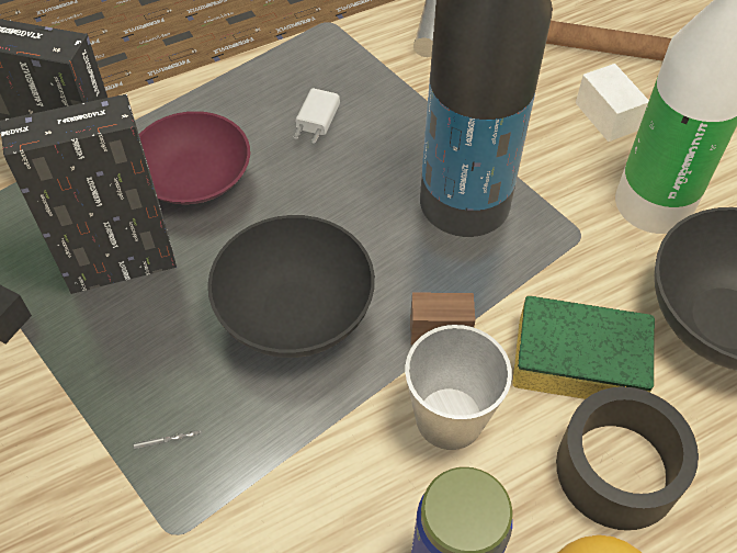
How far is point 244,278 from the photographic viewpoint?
795 mm

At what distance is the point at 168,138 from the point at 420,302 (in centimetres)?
32.2

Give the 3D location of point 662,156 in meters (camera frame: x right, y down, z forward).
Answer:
(0.254, -0.104, 0.769)

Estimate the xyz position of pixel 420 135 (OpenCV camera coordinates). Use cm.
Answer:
(5.3, -14.4, 91.4)

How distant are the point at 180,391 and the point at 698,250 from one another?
0.472 meters

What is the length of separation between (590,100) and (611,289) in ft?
0.716

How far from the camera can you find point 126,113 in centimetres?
67.6

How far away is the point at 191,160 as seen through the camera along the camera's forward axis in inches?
34.94

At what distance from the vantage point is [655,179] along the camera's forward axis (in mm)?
792

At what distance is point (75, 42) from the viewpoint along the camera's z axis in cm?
72.9

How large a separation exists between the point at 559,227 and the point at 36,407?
49.1 cm

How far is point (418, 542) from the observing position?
1.957 ft

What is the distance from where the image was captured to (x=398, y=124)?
0.923 meters

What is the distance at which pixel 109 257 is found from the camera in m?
0.778
